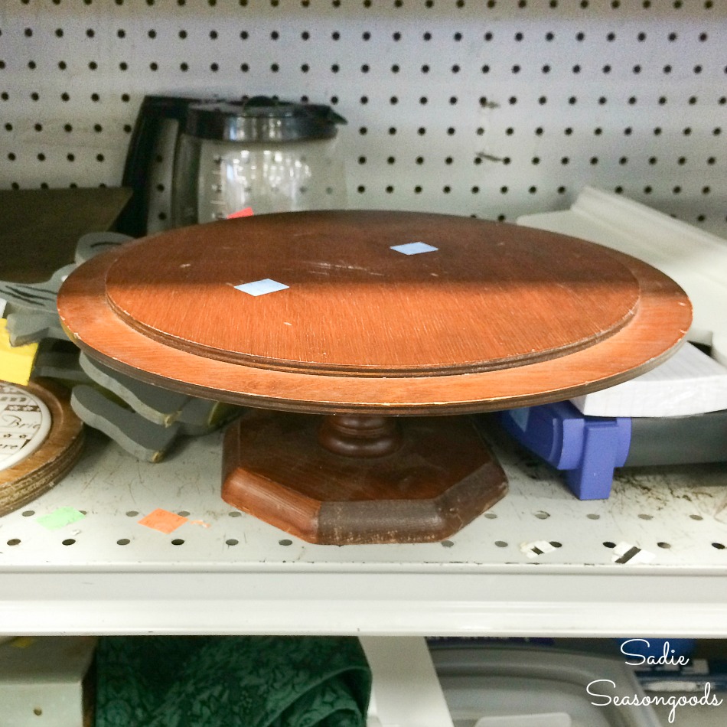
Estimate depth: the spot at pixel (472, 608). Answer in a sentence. That's 0.758 metres.
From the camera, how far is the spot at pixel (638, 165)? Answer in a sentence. That's 1.172 metres.
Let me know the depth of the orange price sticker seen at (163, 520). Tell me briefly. 0.802 metres from the camera.
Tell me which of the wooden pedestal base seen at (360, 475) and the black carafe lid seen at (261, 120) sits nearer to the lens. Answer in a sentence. I'd say the wooden pedestal base.
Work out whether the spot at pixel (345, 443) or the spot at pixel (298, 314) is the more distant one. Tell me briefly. Probably the spot at pixel (345, 443).
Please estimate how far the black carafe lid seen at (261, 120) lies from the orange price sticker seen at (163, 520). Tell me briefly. approx 0.340 metres
